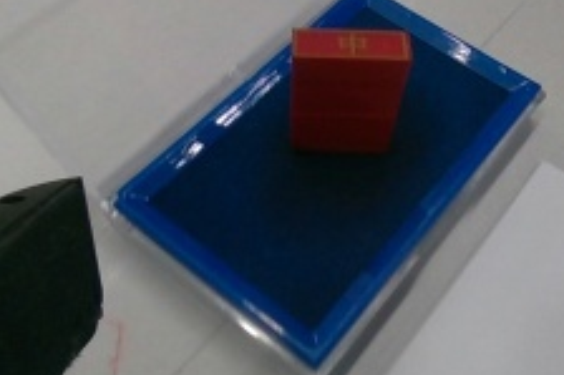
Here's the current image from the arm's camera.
(1) Looking at the picture, what's the actual width of the red block? Tell me briefly.
Solution: The red block: about 1.3 in.
